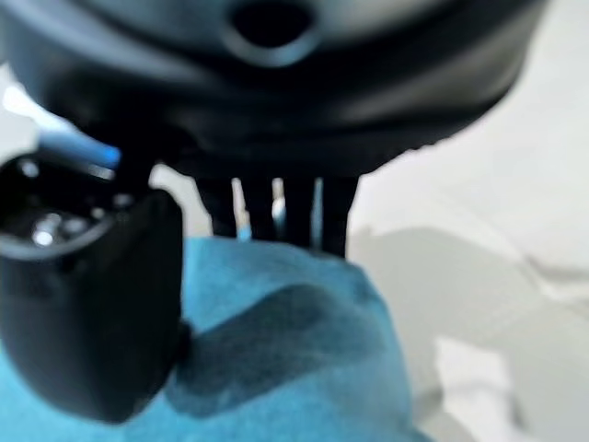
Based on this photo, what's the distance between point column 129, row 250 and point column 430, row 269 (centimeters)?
Going straight from point column 129, row 250 to point column 430, row 269 covers 22.9 cm.
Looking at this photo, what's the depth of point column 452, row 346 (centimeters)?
The depth of point column 452, row 346 is 20.0 cm.
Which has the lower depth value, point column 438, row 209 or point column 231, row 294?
Comparing how far point column 438, row 209 and point column 231, row 294 are from the camera, the nearer is point column 231, row 294.
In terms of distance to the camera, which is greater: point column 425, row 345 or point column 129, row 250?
As for point column 425, row 345 and point column 129, row 250, the farther away is point column 425, row 345.
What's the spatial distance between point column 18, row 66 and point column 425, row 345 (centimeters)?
Going straight from point column 18, row 66 to point column 425, row 345 covers 24.8 cm.
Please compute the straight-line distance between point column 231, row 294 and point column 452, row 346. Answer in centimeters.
A string stretched from point column 231, row 294 to point column 452, row 346 would measure 17.9 cm.
